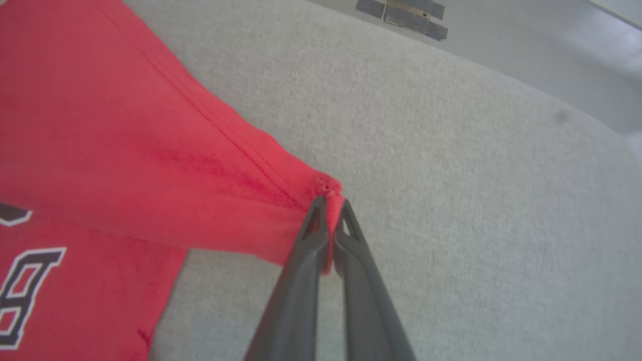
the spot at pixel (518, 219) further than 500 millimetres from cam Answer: no
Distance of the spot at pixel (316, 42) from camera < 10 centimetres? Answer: no
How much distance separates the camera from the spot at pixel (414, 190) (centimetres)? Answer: The spot at pixel (414, 190) sits about 18.3 centimetres away.
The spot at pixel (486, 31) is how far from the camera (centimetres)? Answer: Roughly 71.6 centimetres.
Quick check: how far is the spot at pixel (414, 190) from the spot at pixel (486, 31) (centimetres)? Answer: Around 81.4 centimetres, point to point.
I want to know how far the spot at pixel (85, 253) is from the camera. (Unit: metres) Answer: Estimated at 0.144 metres.
